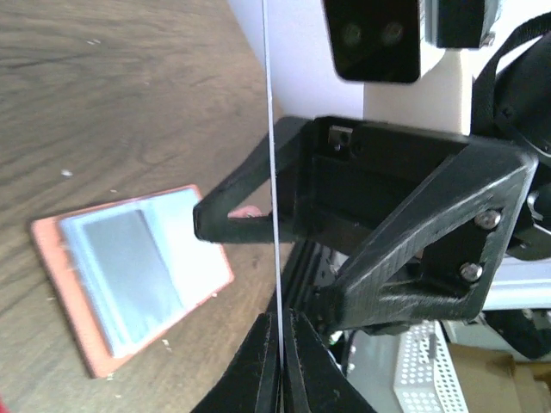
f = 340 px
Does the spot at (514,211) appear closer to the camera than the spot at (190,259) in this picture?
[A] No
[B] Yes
B
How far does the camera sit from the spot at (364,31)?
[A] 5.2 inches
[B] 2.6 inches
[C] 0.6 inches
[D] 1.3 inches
A
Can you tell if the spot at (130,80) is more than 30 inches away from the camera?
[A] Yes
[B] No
B
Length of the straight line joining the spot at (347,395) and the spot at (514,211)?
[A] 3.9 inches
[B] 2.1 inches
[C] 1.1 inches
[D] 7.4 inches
A
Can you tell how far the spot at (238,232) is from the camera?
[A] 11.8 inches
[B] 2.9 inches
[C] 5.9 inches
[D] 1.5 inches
C
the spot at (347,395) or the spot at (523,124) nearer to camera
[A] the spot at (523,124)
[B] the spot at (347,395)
B
